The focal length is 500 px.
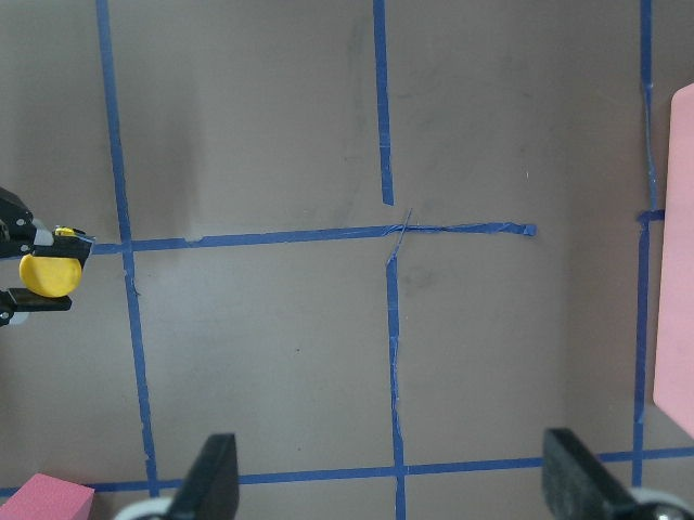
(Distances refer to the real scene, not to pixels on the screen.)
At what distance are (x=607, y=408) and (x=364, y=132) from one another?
353 millimetres

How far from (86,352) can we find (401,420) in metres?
0.31

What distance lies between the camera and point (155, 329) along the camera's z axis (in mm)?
474

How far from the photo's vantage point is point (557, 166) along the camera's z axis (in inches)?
17.89

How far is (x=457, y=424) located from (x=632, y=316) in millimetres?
195

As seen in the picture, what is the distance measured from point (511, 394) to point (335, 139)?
0.29 metres

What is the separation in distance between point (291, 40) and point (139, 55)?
133 millimetres

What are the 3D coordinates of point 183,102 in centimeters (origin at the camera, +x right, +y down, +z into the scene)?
(-14.5, -14.1, 44.4)

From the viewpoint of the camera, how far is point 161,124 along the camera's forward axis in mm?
447

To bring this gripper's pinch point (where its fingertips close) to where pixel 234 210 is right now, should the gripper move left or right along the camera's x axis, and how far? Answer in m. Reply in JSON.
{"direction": "left", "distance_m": 0.116}

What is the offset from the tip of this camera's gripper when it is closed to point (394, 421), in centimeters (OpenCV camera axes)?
(3.2, 9.8, 32.9)

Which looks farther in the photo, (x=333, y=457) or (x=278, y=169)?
(x=333, y=457)

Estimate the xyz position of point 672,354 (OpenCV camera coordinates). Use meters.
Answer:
(0.292, 0.084, 0.451)

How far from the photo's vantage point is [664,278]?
0.46 m

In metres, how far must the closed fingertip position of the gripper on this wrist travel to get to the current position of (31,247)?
0.27

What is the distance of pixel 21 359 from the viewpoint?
0.48 metres

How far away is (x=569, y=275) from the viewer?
46.9 centimetres

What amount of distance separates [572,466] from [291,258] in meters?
0.36

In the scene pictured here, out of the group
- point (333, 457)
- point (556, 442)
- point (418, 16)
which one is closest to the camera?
point (556, 442)

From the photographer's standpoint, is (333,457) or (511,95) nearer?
(511,95)

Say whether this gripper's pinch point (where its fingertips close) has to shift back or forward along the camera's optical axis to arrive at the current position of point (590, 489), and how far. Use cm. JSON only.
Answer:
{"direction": "back", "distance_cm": 4.4}

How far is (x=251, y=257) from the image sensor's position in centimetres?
46.4

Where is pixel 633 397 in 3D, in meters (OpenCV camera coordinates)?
(0.277, 0.132, 0.487)

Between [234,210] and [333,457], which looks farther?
[333,457]

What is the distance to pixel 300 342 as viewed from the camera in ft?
1.56

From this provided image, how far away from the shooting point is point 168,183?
0.45 m

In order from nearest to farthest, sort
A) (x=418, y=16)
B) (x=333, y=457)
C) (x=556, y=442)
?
(x=556, y=442), (x=418, y=16), (x=333, y=457)
